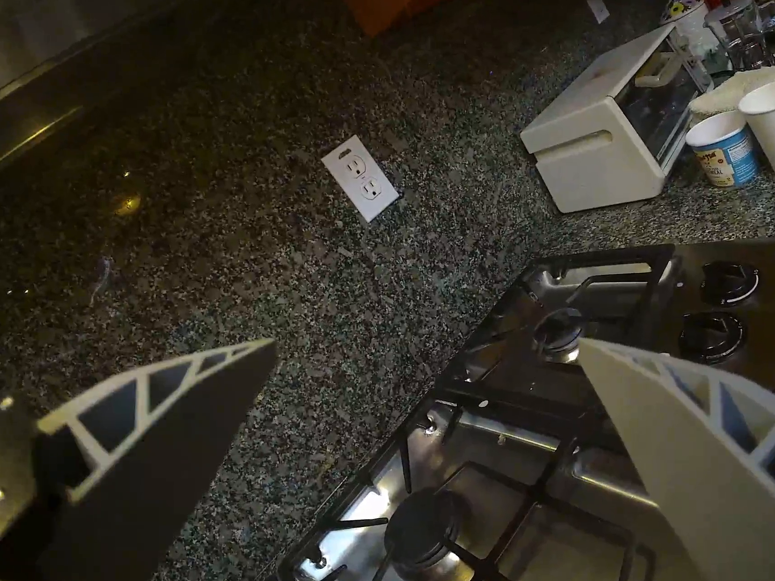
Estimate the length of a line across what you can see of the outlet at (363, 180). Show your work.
True size ~ 11.1 cm
Edges: (338, 147), (384, 208)
Size in the image = sqrt((384 - 338)**2 + (208 - 147)**2) = 76 px
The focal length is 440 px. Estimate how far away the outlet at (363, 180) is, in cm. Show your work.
Distance from the camera = focal length * true size / size in the image = 440 * 11.1 / 76 = 64.3 cm
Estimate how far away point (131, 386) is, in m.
0.07
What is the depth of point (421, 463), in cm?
50.0
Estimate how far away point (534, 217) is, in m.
0.83
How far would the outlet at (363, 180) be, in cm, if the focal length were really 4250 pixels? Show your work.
Distance from the camera = focal length * true size / size in the image = 4250 * 11.1 / 76 = 620.7 cm
